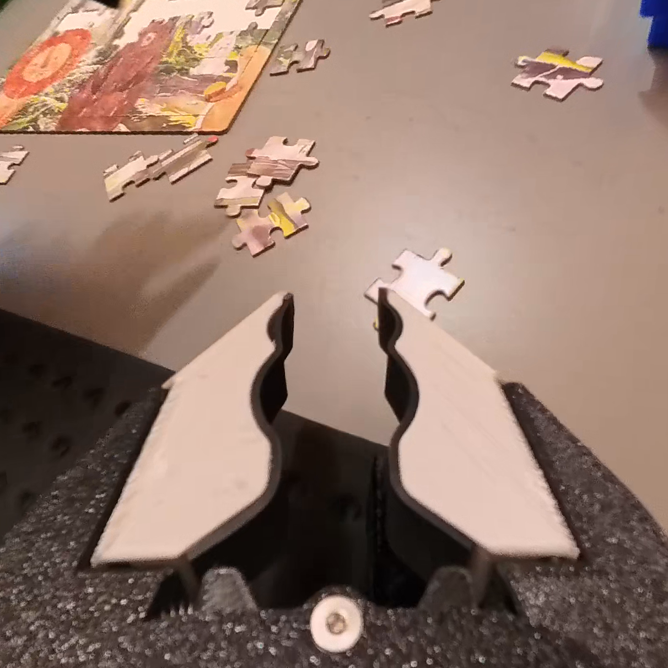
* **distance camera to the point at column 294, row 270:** 23 centimeters.
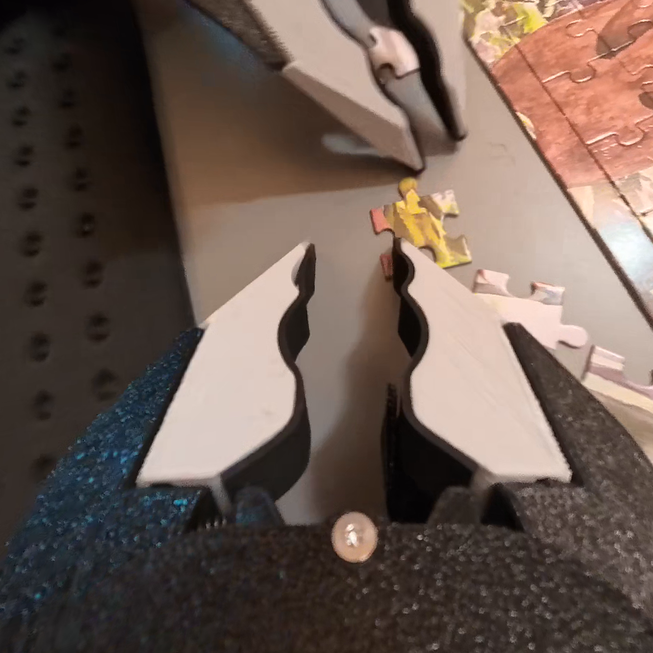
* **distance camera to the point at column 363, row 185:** 16 centimeters.
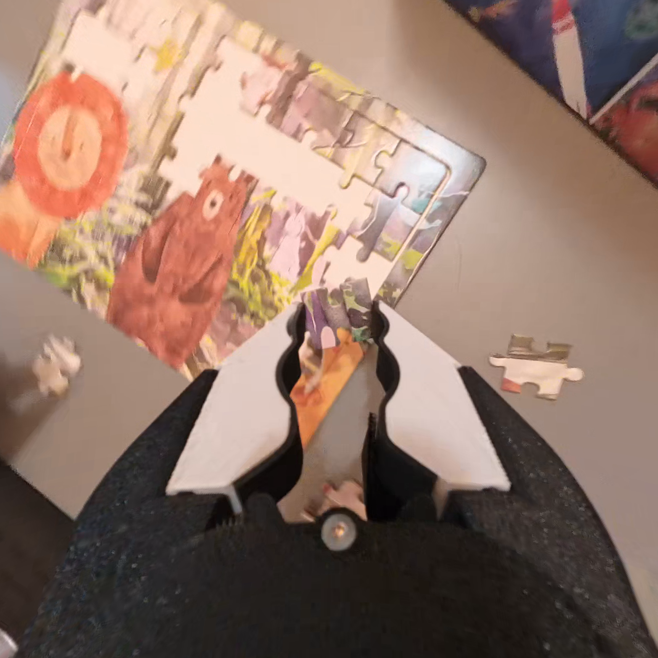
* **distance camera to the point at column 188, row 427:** 8 centimeters.
